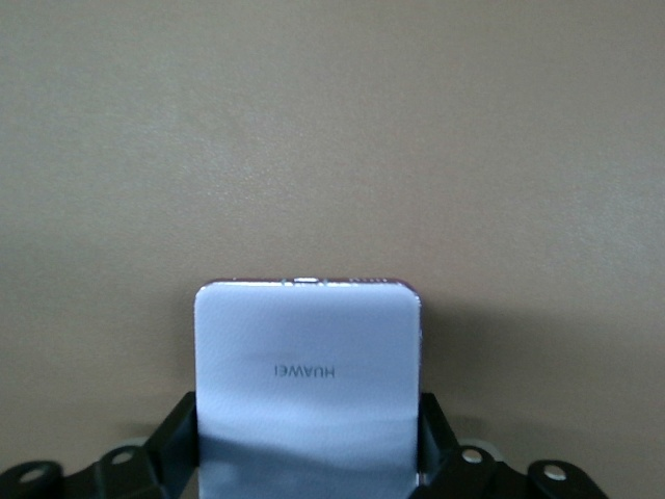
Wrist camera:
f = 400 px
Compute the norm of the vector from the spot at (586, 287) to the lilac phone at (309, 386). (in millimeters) roughly 110 millimetres
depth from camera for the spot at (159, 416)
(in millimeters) roughly 145 millimetres
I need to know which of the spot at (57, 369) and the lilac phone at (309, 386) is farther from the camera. the spot at (57, 369)
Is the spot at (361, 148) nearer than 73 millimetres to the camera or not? nope
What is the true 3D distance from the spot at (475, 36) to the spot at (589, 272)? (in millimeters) roughly 97 millimetres
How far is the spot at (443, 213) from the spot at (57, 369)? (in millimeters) roughly 152 millimetres
